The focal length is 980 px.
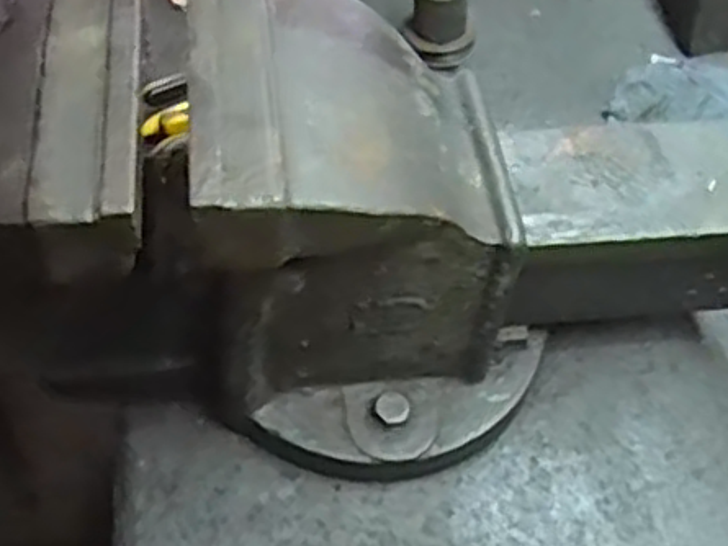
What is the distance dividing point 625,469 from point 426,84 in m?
0.301

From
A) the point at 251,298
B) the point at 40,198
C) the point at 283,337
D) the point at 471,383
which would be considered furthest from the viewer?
the point at 471,383

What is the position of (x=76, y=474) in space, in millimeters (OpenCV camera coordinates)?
(-416, 289, 1459)

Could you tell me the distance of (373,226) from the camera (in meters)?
0.510

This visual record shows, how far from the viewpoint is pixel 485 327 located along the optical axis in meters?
0.633

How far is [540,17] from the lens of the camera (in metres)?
0.959

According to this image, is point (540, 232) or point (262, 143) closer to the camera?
point (262, 143)

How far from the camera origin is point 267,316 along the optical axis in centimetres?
57.0

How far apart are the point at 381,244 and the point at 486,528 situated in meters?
0.233

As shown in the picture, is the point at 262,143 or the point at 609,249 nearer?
the point at 262,143

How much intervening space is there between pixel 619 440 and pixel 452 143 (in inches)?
10.13

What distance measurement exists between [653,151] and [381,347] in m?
0.226

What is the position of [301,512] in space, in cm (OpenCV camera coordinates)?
(-4.1, 15.6, 66.3)

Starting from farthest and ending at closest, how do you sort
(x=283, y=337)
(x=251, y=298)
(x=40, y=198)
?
(x=283, y=337), (x=251, y=298), (x=40, y=198)

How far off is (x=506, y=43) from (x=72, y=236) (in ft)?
1.902

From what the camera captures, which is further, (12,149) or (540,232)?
(540,232)

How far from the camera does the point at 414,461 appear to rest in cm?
67.8

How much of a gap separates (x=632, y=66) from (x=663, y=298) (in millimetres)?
309

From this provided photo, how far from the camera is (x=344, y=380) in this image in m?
0.670

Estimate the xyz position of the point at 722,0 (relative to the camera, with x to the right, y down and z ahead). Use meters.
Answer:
(0.330, -0.250, 0.881)

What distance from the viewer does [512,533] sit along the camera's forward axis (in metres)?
0.665

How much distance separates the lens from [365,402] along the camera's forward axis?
665 mm

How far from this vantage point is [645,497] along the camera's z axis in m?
0.683
